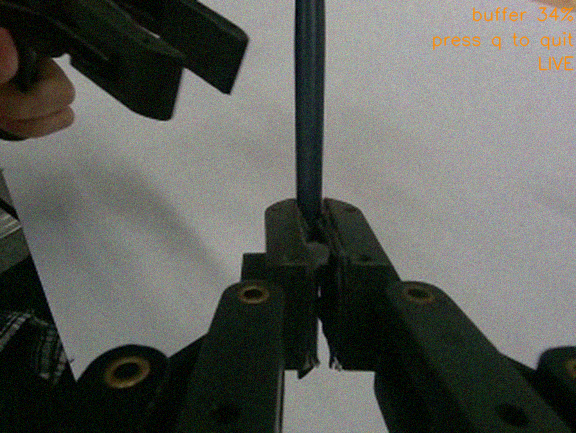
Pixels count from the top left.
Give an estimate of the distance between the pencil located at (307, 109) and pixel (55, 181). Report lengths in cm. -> 29.0
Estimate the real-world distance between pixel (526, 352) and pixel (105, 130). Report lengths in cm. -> 34.5
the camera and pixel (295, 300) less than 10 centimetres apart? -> Yes.
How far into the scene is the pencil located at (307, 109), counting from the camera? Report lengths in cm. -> 9.0
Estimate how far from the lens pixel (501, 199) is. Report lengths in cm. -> 25.2
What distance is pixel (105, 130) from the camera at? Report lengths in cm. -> 34.0
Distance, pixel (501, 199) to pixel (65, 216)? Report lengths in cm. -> 30.2
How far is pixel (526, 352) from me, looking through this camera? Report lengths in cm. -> 19.5
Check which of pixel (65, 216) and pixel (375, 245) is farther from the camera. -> pixel (65, 216)
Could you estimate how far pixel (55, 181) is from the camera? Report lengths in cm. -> 30.7
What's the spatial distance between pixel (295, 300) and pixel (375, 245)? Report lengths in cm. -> 2.1
